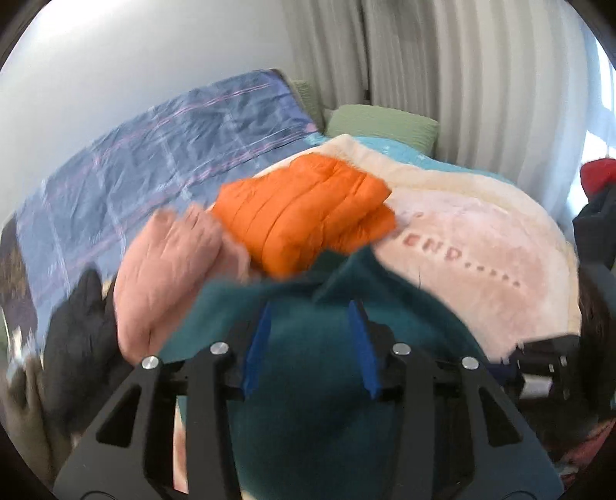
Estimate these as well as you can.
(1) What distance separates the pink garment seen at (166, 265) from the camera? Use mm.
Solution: Around 241mm.
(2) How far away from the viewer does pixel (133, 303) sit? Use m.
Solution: Around 0.216m.
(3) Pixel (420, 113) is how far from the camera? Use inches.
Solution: It's about 33.6in away.
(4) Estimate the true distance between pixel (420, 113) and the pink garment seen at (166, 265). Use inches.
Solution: Close to 43.3in.
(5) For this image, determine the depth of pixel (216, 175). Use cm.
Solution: Around 83.6cm.
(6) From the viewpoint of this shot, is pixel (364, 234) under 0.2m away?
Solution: no
